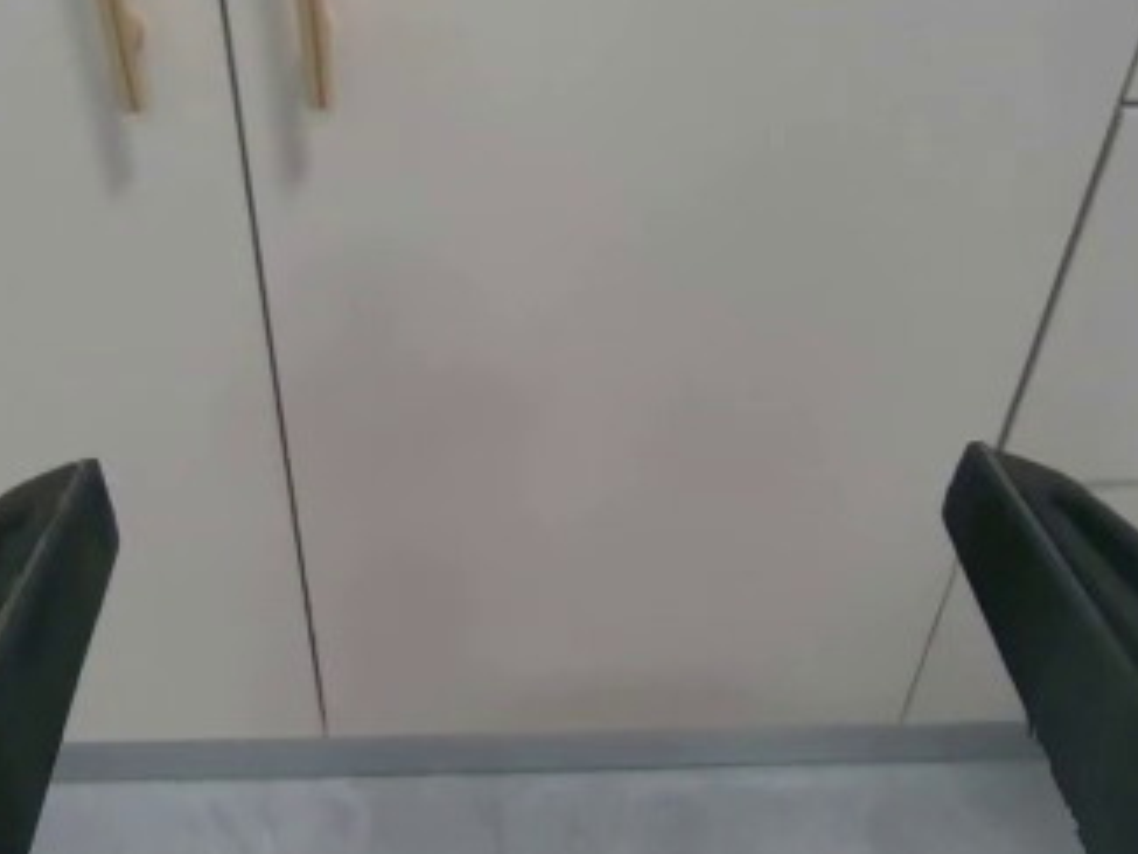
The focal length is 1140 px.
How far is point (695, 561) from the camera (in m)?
0.676
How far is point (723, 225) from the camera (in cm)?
53.8
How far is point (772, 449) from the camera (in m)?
0.624
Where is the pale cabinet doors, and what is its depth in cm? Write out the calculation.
Location: (667, 316)
Endpoints: (278, 316), (1034, 316)
Size in the image = 1034 - 278 = 756 px
True size ≈ 38.3 cm
Distance from the camera = focal length × true size / size in the image = 1140 × 38.3 / 756 = 57.8 cm
